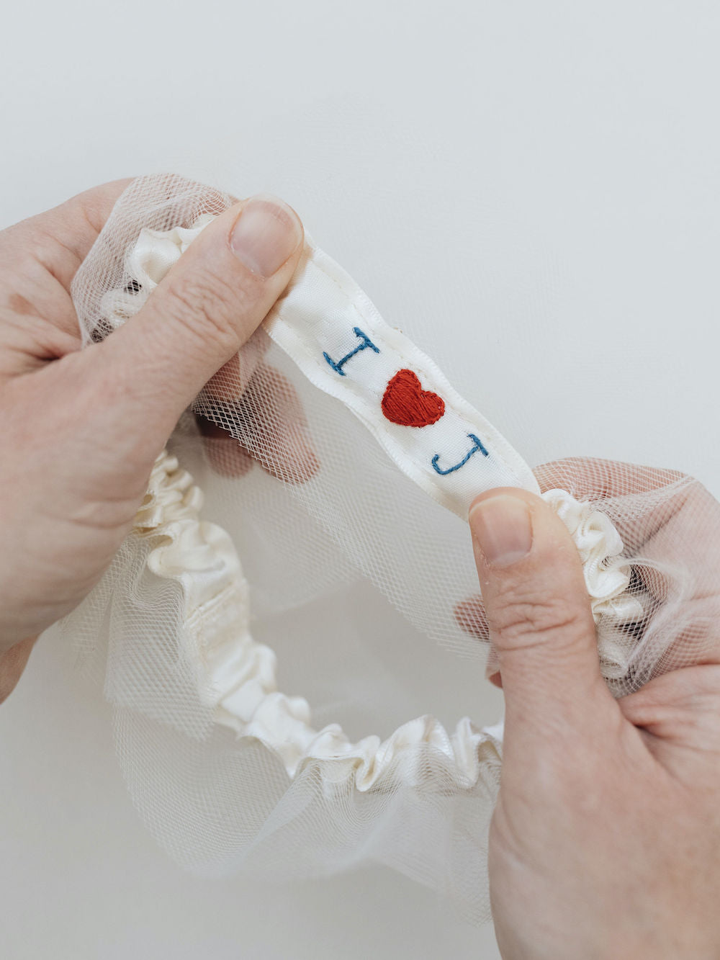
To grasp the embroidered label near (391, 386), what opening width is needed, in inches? 1.0 in
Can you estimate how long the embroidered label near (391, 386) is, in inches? 2.7 in
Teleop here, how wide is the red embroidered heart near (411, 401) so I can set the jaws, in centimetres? 1.3 cm
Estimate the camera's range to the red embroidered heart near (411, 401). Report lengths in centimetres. 24.0 cm
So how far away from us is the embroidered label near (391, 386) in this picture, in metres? 0.241 m
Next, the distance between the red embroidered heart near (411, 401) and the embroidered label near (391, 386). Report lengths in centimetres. 0.5 cm
